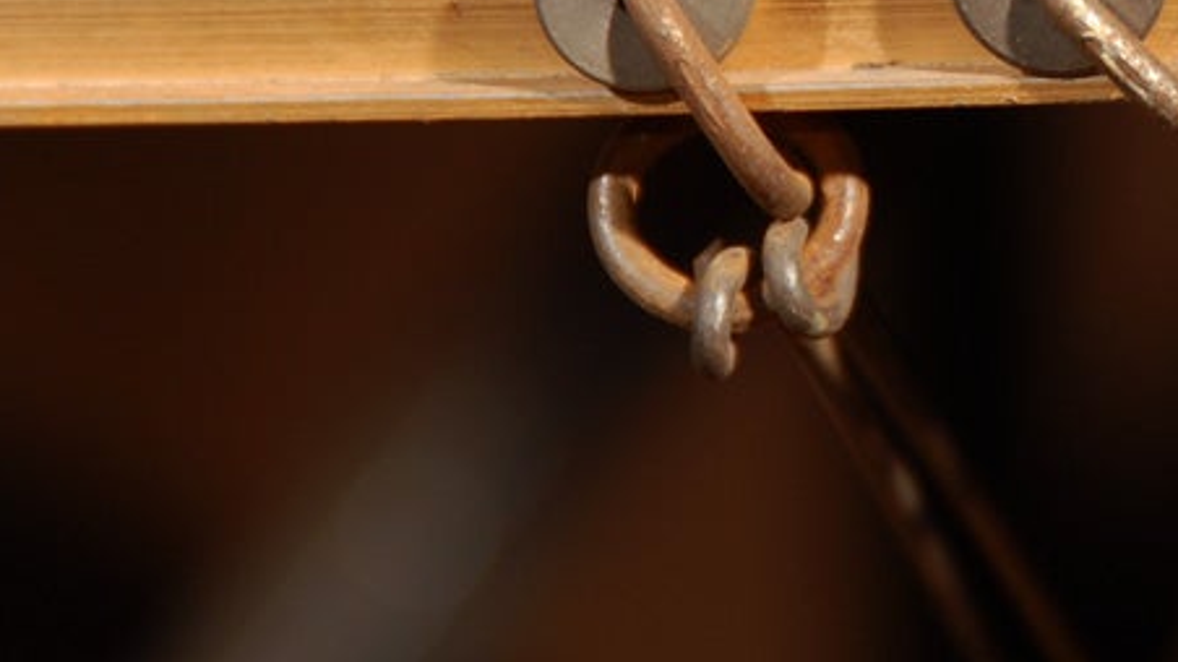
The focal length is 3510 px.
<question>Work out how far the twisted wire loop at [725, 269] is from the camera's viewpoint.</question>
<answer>Looks like 15.1 centimetres.</answer>
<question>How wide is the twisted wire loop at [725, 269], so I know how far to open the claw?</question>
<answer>It measures about 1.1 centimetres.</answer>
